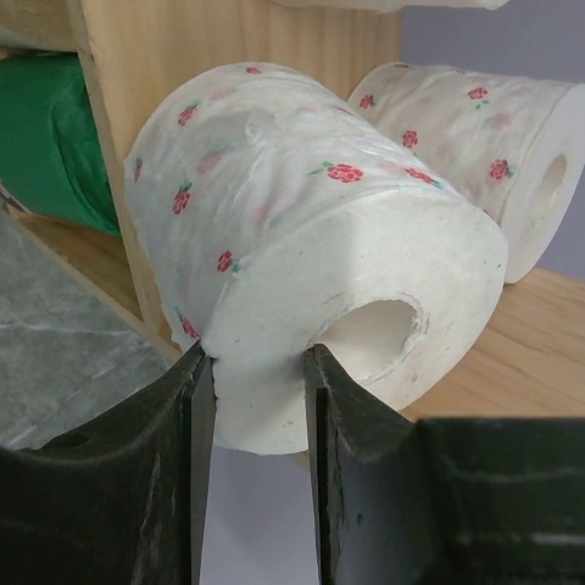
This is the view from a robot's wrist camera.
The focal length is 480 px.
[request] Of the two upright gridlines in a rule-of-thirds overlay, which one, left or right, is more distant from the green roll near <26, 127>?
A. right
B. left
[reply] A
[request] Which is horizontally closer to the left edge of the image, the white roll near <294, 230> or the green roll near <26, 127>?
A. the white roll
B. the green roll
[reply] B
